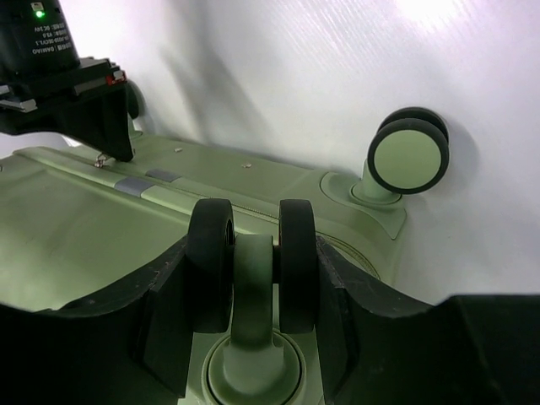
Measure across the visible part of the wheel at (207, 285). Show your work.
Physical size ~ 4.6 cm
Endpoints: (206, 333), (211, 199)
Size in the image = sqrt((211 - 206)**2 + (333 - 199)**2) = 134 px
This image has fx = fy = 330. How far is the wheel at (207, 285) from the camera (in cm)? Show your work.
Depth = focal length * physical size / size in the image = 330 * 4.6 / 134 = 11.3 cm
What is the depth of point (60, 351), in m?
0.051
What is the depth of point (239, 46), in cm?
30.4
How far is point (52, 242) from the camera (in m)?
0.213
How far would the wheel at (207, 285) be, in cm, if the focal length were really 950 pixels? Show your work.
Depth = focal length * physical size / size in the image = 950 * 4.6 / 134 = 32.6 cm
